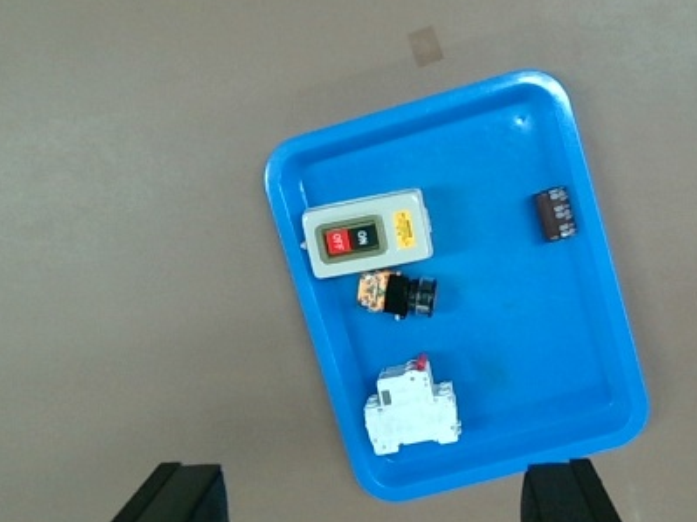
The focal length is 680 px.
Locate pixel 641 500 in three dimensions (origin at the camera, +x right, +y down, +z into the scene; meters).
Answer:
(0.270, 0.220, 0.600)

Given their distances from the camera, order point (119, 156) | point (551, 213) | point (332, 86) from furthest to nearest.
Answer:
point (119, 156)
point (332, 86)
point (551, 213)

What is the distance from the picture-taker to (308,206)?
1.986 ft

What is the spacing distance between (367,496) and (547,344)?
0.723 feet

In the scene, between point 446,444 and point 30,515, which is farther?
point 30,515

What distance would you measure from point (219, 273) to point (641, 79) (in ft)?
1.340

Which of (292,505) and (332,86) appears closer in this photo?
(332,86)

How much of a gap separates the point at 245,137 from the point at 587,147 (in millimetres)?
299

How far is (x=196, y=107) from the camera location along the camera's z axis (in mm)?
610

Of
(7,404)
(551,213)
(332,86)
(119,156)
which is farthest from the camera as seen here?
(7,404)

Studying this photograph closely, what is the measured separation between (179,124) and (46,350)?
24.9cm

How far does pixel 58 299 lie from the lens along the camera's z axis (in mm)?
656

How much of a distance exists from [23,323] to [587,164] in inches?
21.15

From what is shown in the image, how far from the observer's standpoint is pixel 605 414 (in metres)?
0.583

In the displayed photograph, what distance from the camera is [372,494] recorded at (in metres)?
0.605

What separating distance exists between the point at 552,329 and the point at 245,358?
281 mm

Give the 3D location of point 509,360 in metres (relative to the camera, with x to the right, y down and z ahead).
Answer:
(0.145, 0.090, 0.601)

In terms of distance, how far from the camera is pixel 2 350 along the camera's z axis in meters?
0.672

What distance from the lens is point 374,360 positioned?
619 mm

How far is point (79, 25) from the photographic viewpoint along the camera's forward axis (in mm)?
616

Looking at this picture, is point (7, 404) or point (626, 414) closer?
point (626, 414)

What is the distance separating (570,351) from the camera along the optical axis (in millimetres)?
591

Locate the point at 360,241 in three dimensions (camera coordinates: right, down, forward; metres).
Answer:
(0.011, -0.016, 0.552)
